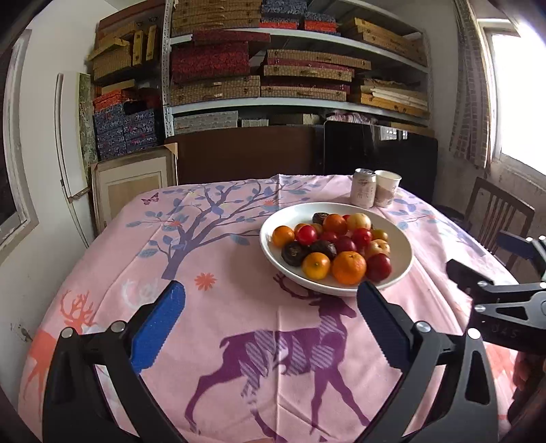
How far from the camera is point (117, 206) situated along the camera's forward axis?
1060 millimetres

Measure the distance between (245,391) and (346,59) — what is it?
1.59 metres

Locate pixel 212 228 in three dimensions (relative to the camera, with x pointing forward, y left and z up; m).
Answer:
(0.406, 0.115, -0.007)

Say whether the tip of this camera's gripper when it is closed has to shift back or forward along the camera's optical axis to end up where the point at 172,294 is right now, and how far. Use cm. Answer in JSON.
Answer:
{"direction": "back", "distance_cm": 3.5}

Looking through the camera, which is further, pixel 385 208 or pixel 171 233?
pixel 385 208

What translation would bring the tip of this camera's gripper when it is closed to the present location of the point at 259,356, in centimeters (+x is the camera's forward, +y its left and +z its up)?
(5.6, 1.1, -10.2)

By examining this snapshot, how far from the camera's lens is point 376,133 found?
3.521 ft

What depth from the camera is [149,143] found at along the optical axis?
1111 mm

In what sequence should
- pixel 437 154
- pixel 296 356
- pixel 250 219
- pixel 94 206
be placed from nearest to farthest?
pixel 296 356
pixel 250 219
pixel 94 206
pixel 437 154

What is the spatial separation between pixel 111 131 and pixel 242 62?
38.03 inches

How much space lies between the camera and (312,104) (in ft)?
3.56

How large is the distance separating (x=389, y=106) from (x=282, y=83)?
0.72 meters

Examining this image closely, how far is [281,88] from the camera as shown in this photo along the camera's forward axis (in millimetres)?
1018

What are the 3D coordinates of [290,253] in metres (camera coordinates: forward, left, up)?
(0.296, -0.029, -0.040)

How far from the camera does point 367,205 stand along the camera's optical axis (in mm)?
480

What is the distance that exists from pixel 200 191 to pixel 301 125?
839 mm

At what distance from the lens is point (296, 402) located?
0.14m

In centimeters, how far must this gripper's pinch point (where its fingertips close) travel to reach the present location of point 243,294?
14.9

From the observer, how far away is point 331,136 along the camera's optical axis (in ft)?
3.54

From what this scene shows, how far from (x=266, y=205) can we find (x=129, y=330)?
1.485 feet

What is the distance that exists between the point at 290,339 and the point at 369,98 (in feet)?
4.47

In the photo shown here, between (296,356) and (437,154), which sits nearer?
(296,356)

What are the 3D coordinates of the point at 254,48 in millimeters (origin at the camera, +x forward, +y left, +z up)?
(885, 92, 1008)

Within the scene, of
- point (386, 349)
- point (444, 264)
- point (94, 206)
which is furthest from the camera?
point (94, 206)

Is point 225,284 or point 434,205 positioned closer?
point 225,284

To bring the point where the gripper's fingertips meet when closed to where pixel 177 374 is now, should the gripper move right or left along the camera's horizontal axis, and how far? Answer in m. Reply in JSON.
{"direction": "left", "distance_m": 0.094}

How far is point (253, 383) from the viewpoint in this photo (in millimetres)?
159
